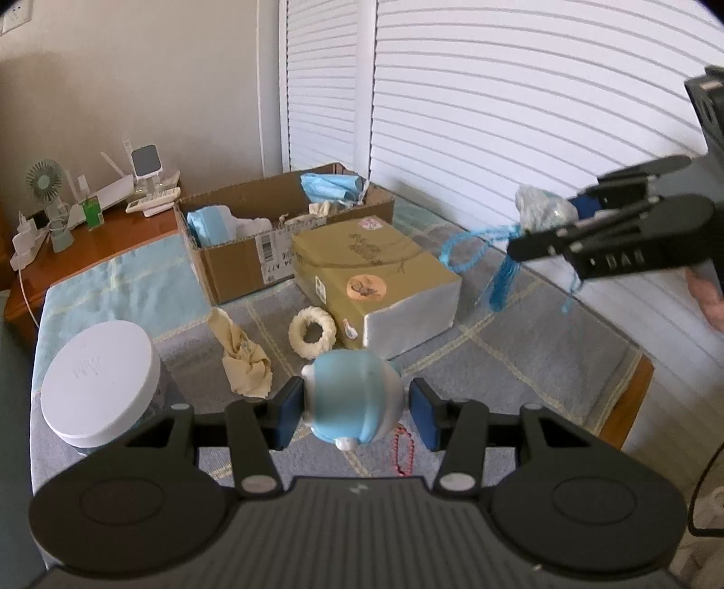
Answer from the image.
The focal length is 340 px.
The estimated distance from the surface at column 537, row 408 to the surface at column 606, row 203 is 19.3 cm.
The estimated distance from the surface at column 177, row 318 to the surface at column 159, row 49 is 82.3 cm.
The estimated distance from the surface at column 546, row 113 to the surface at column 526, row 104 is 2.8 cm.
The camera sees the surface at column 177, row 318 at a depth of 30.2 cm.
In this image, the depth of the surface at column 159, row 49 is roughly 58.1 cm.
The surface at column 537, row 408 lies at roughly 8.8 cm from the camera.
